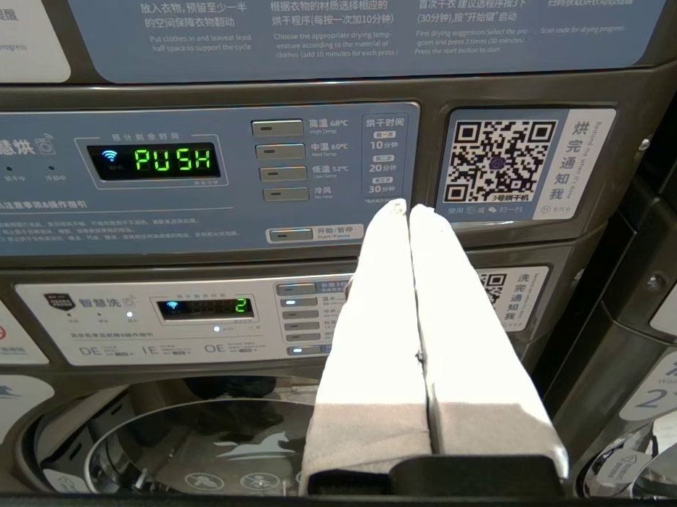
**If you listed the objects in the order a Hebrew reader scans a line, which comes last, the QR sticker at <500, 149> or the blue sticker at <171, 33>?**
The blue sticker

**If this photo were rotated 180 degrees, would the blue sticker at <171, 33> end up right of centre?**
Yes

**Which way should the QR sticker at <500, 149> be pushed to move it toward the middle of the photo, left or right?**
Left

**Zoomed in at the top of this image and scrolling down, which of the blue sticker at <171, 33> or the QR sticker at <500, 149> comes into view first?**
The blue sticker

